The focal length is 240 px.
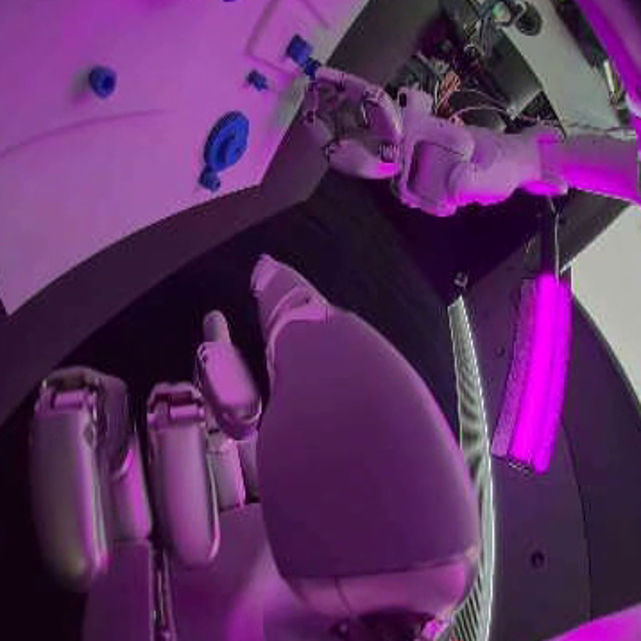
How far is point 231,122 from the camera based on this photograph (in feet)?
0.72

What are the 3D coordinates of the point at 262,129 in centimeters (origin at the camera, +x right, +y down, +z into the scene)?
(-7.3, -21.6, 29.7)

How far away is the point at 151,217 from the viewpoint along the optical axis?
0.22 m

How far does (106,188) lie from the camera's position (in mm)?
138

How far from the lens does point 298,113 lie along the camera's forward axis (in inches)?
13.22

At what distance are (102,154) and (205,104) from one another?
102mm

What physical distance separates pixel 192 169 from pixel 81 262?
0.466ft

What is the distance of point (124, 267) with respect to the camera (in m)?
0.23

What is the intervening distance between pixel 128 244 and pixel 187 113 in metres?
0.13

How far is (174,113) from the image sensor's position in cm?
15.6

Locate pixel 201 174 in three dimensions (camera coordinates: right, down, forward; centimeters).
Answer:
(-13.6, -14.4, 25.0)

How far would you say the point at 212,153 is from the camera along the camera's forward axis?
225mm

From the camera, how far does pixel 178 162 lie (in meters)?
0.20

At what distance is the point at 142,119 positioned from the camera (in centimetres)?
13.0

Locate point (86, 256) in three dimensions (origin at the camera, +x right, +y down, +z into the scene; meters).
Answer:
(-0.211, -0.056, 0.155)

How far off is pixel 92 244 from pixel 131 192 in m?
0.05
